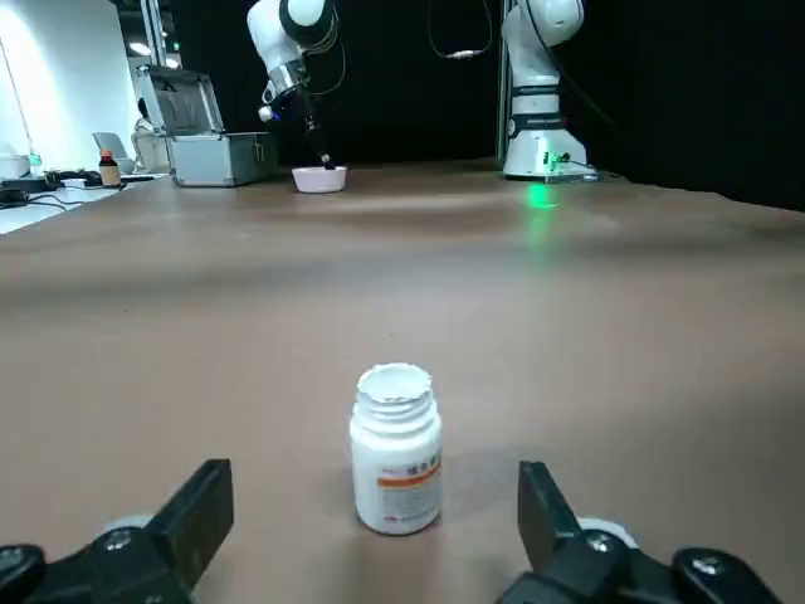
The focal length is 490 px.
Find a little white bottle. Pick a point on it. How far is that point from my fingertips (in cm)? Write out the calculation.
Where the fingertips would meet: pixel (378, 467), depth ~ 15.6 cm
Little white bottle: pixel (398, 448), depth ~ 16.5 cm
Forward = object depth - fingertip depth = 16.5 - 15.6 = 0.9 cm
Right of the fingertips ~ 0.6 cm
Down from the fingertips ~ -0.3 cm
Total distance = sqrt(forward**2 + right**2 + down**2) = sqrt(0.9**2 + 0.6**2 + (-0.3)**2) = 1.1 cm
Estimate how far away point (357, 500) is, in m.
0.18
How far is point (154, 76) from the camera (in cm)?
117.7
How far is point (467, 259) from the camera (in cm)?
52.2
